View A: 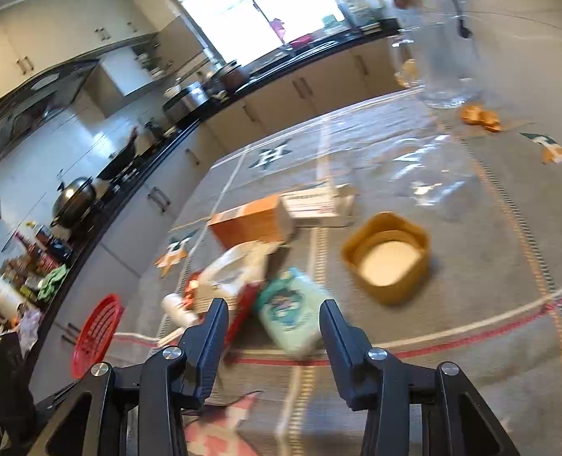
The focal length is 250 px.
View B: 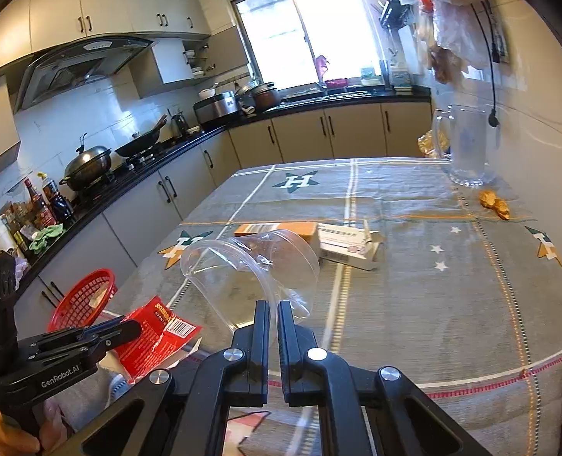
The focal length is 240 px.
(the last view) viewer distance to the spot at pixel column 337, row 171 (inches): 20
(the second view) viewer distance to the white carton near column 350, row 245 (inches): 11
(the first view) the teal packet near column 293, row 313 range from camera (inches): 8
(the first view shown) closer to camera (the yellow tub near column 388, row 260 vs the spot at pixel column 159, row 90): yellow tub near column 388, row 260
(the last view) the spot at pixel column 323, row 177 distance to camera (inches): 20
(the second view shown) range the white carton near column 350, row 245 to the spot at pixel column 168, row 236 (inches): 14
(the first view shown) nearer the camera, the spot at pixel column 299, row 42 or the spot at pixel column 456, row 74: spot at pixel column 456, row 74
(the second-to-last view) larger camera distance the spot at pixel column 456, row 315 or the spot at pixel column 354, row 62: spot at pixel column 354, row 62
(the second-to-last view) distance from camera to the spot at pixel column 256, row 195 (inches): 16
